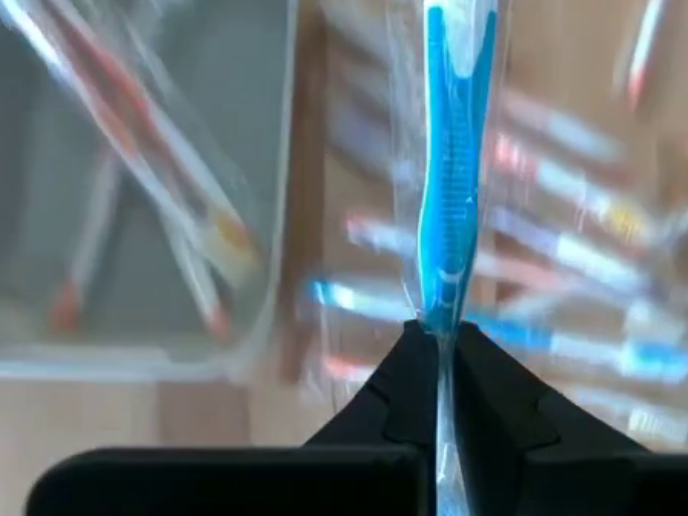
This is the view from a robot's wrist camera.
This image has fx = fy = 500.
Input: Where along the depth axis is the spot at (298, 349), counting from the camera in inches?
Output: 9.5 inches from the camera.
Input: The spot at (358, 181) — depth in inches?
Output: About 9.9 inches.
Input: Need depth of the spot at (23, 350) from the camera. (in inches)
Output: The depth is 9.6 inches.
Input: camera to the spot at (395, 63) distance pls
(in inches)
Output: It's about 10.0 inches away.
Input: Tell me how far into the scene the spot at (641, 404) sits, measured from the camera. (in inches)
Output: About 9.1 inches.
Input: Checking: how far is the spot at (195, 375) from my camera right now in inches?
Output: Somewhere near 9.4 inches.
